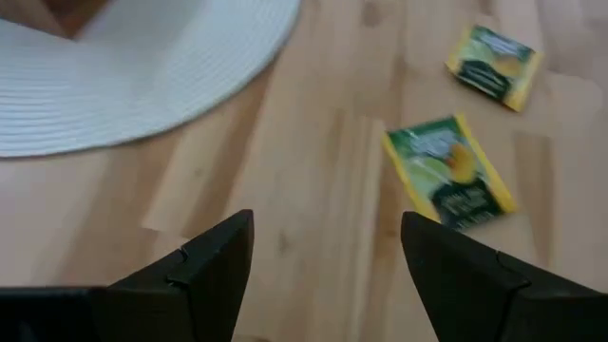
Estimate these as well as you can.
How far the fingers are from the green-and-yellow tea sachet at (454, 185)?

124mm in a straight line.

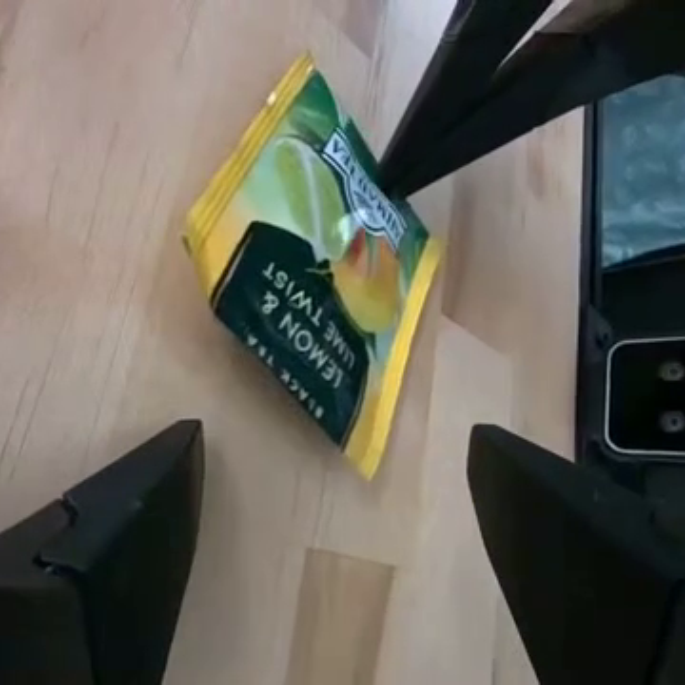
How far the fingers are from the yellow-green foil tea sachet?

41mm in a straight line.

